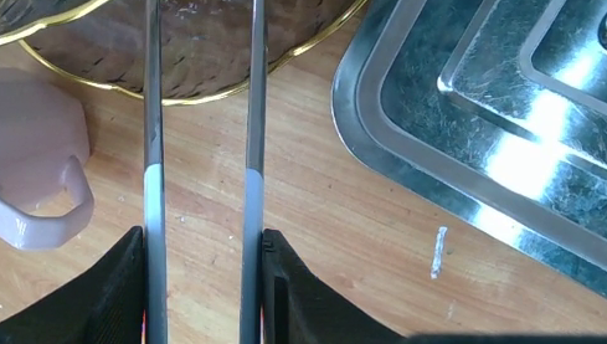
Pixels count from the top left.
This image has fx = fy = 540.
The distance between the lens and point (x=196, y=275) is 29 cm.
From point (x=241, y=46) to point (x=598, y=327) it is 20 cm.
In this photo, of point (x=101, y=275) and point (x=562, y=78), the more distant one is point (x=562, y=78).
